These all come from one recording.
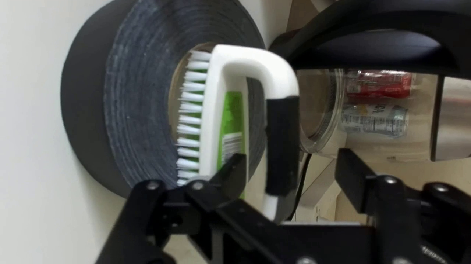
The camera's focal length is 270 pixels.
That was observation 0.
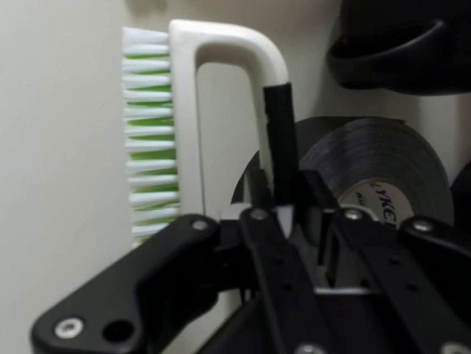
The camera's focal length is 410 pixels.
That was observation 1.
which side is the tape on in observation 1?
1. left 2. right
2. right

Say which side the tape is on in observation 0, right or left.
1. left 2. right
1. left

